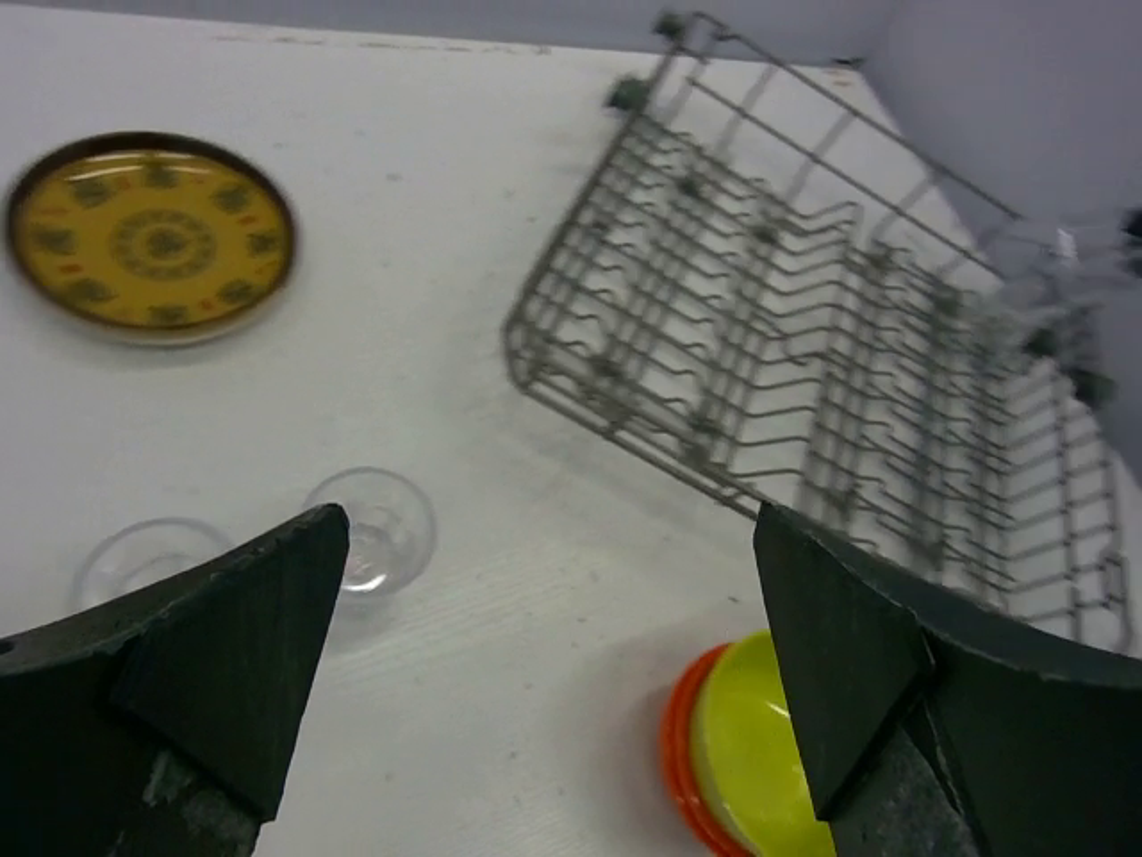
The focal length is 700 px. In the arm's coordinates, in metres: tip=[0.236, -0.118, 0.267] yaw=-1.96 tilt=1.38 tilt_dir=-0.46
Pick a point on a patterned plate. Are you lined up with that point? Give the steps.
Patterned plate: at (156, 236)
Where the gripper would land if lowered straight down: (393, 718)
Offset right in the image: about -0.177 m
Offset up in the image: about 0.258 m
Image right, in the arm's axes = (cos(yaw), sin(yaw)) = (cos(-1.96), sin(-1.96)) = (-0.379, -0.925)
Image up, in the arm's axes = (-sin(yaw), cos(yaw)) = (0.925, -0.379)
Move = offset right * image right + offset up * image up = -0.177 * (-0.379, -0.925) + 0.258 * (0.925, -0.379) = (0.306, 0.066) m
Target = tip + move = (0.236, -0.118) + (0.306, 0.066) = (0.542, -0.052) m
Distance to move = sqrt(0.306^2 + 0.066^2) = 0.313 m
Lined up (within 0.02 m)? 0.313 >= 0.02, so no
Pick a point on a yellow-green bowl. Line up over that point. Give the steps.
Yellow-green bowl: at (743, 748)
Where the gripper would land if lowered straight down: (393, 718)
Offset right in the image: about 0.179 m
Offset up in the image: about -0.013 m
Image right, in the arm's axes = (cos(yaw), sin(yaw)) = (cos(-1.96), sin(-1.96)) = (-0.379, -0.925)
Image up, in the arm's axes = (-sin(yaw), cos(yaw)) = (0.925, -0.379)
Move = offset right * image right + offset up * image up = 0.179 * (-0.379, -0.925) + (-0.013) * (0.925, -0.379) = (-0.080, -0.161) m
Target = tip + move = (0.236, -0.118) + (-0.080, -0.161) = (0.156, -0.279) m
Distance to move = sqrt((-0.080)^2 + (-0.161)^2) = 0.180 m
Lined up before the move (within 0.02 m)? 0.180 >= 0.02, so no
